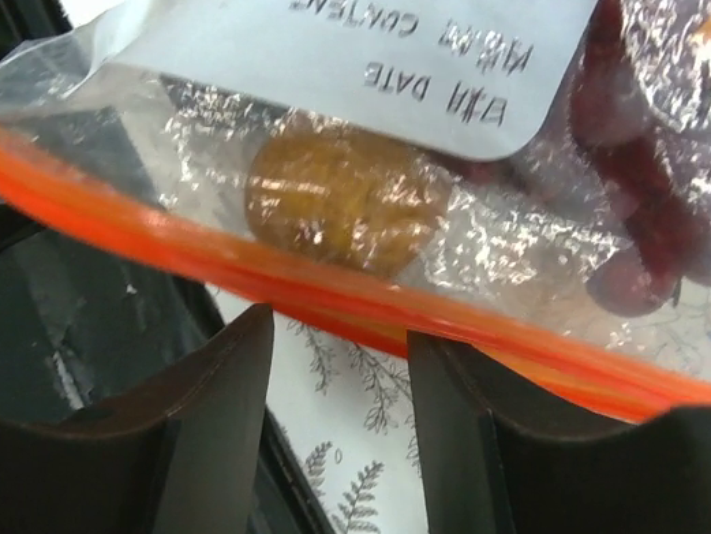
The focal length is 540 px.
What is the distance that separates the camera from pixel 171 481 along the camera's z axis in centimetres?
6.7

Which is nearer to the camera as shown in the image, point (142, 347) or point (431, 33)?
point (431, 33)

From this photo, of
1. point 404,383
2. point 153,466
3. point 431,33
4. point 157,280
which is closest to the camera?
point 153,466

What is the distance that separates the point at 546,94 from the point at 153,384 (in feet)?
0.306

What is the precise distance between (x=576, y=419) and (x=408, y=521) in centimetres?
14.1

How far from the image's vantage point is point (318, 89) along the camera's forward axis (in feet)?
0.344

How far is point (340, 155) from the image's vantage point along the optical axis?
0.116 metres

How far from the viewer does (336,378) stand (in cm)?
19.6

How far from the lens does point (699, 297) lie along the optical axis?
0.169m

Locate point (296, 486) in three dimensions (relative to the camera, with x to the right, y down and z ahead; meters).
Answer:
(-0.022, 0.083, 0.204)

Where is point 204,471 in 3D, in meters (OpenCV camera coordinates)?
(-0.023, 0.031, 0.082)

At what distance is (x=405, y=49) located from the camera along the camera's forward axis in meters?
0.101

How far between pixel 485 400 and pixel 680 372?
0.123m

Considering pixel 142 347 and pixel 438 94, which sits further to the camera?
pixel 142 347

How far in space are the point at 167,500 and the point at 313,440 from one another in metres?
0.140

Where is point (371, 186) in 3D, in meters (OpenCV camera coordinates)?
(0.004, -0.018, 0.119)

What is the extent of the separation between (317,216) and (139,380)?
13.6cm

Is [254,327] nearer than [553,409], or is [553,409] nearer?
[553,409]

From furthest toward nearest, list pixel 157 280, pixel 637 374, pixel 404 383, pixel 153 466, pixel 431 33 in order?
pixel 157 280
pixel 404 383
pixel 637 374
pixel 431 33
pixel 153 466

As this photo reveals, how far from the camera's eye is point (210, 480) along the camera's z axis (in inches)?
3.37

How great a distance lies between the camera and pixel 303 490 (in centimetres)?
20.3

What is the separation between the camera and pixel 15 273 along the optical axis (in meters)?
0.223
